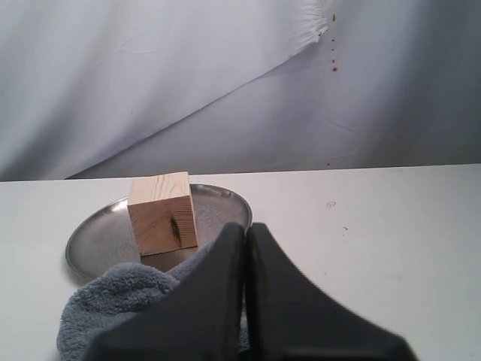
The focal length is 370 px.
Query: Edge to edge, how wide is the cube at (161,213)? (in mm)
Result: Roughly 80 millimeters
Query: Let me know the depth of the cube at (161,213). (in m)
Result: Roughly 0.484 meters
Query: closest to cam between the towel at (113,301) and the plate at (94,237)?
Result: The towel
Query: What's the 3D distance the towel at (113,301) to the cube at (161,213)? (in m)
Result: Roughly 0.208 meters
